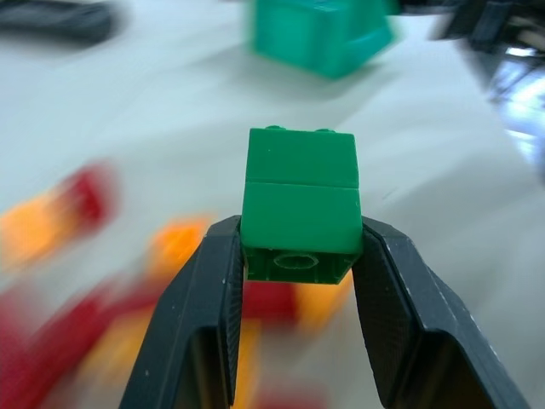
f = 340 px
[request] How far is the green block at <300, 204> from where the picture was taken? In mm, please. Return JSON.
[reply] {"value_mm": 94}
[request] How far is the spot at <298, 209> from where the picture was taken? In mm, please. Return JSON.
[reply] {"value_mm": 93}
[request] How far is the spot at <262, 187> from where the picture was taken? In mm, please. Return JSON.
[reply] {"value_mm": 97}
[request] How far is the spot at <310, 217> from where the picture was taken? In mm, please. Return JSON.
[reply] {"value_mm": 92}
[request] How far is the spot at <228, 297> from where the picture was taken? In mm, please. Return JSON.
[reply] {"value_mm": 66}
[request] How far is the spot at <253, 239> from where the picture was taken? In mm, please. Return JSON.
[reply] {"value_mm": 90}
